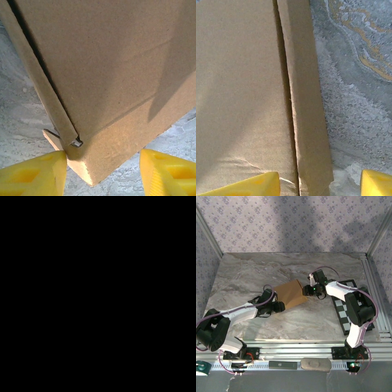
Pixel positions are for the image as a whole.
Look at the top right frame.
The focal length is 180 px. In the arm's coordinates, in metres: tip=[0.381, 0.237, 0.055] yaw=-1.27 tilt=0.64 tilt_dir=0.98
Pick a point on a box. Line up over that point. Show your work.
Box: pixel (230, 92)
Spot straight below the gripper: (342, 163)
Gap right in the image ~ -0.069 m
Gap up in the image ~ 0.052 m
Image right, in the arm's axes = (cos(yaw), sin(yaw)) = (cos(-1.27), sin(-1.27)) = (0.296, -0.955)
Image up, in the arm's axes = (-sin(yaw), cos(yaw)) = (0.955, 0.296)
Move = gap right * image right + gap up * image up = -0.069 * (0.296, -0.955) + 0.052 * (0.955, 0.296) = (0.029, 0.081) m
Goal = tip + move = (0.381, 0.237) + (0.029, 0.081) = (0.410, 0.318) m
Length of the move = sqrt(0.029**2 + 0.081**2) = 0.086 m
Lined up to begin with (within 0.02 m)? 0.086 >= 0.02, so no
